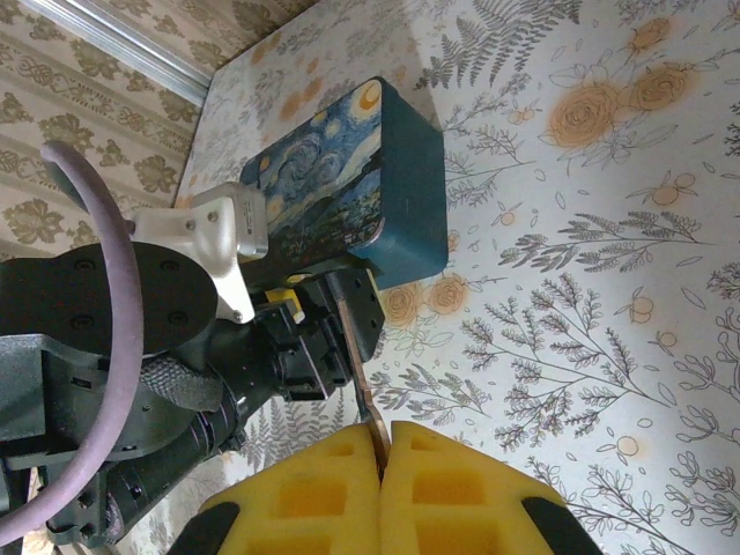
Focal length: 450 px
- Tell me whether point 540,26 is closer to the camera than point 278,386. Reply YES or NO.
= NO.
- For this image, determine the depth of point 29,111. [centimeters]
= 65.0
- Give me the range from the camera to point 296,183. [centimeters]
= 33.5
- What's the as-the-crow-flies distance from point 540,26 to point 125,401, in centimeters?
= 35.1
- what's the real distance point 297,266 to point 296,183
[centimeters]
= 7.2
